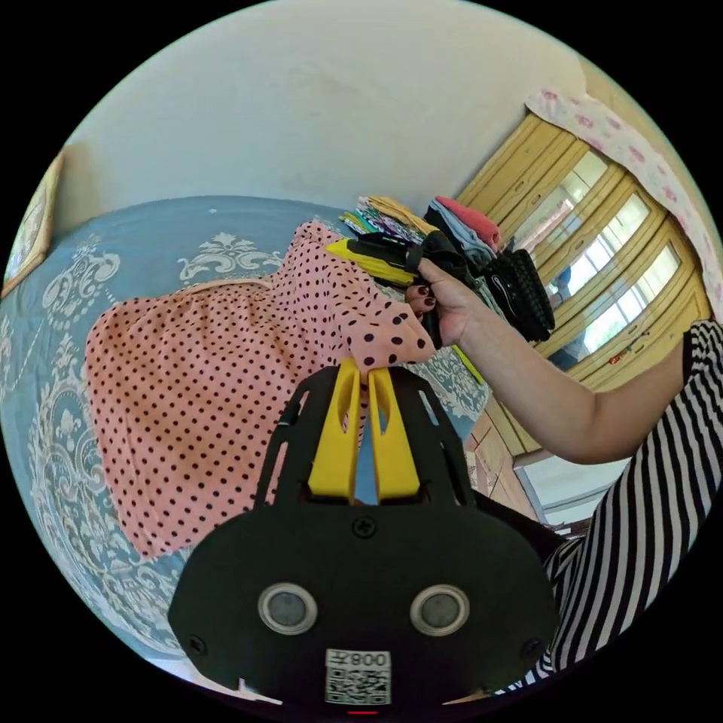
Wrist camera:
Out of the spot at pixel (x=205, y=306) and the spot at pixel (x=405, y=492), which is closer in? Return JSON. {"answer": "spot at pixel (x=405, y=492)"}
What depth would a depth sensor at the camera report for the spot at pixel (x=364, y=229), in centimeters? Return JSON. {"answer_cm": 66.4}
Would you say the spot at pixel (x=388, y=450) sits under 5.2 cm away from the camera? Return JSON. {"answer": false}
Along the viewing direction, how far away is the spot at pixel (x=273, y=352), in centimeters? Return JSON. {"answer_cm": 24.4}
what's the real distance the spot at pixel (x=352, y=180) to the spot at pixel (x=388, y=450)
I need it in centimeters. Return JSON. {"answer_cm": 102.9}
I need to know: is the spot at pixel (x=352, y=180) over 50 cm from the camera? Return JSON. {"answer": true}
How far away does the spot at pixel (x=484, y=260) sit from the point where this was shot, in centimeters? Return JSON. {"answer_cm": 85.7}
